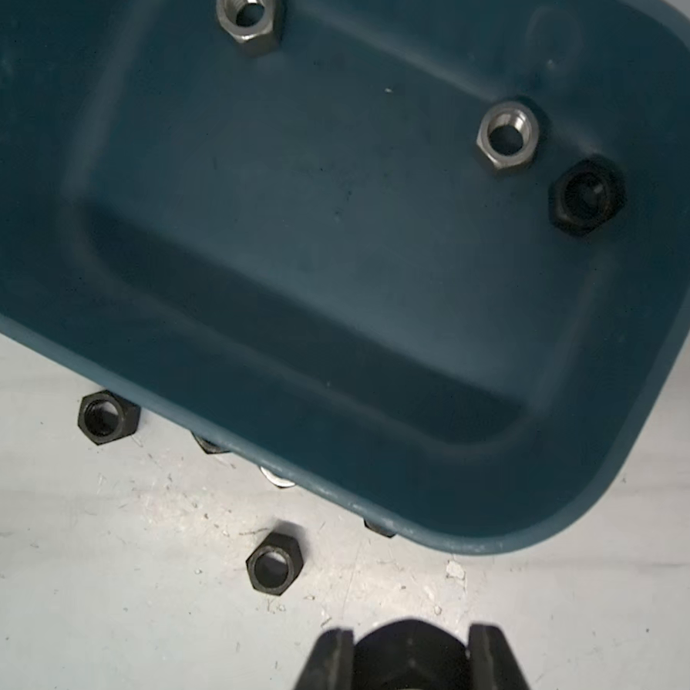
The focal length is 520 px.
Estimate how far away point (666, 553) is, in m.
0.22
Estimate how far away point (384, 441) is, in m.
0.21
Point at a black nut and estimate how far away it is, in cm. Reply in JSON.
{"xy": [586, 196], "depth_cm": 20.6}
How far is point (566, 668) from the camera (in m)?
0.23
